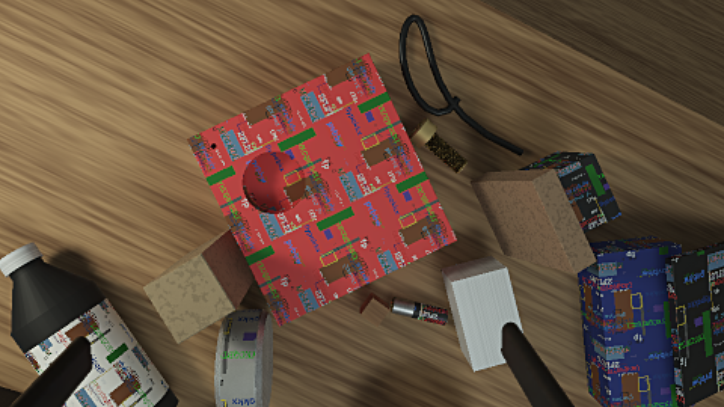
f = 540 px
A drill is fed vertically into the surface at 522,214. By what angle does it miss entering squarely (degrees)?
~79°
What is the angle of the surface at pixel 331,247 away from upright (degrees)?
~90°
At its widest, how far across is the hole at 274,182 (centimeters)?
~5 cm
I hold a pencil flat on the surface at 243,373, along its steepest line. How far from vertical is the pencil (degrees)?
~77°
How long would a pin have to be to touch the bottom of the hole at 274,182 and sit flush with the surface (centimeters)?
~2 cm
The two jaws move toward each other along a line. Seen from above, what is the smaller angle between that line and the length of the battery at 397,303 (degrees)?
~15°
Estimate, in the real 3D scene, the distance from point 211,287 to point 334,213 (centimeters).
~11 cm
